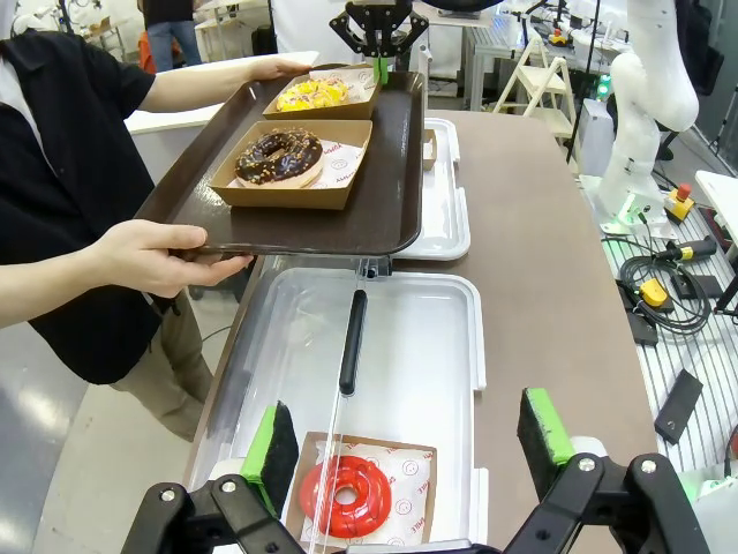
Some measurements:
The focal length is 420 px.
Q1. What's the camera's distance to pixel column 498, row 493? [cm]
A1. 41.1 cm from the camera.

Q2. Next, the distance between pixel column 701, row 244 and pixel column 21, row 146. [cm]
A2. 132.7 cm

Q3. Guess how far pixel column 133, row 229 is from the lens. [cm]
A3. Roughly 34.7 cm.

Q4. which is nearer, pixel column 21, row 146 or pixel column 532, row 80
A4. Pixel column 21, row 146 is closer to the camera.

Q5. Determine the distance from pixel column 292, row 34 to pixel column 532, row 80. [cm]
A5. Looks like 176.9 cm.

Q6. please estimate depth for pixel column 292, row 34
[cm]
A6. About 257.2 cm from the camera.

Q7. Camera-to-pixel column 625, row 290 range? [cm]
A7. Its depth is about 75.3 cm.

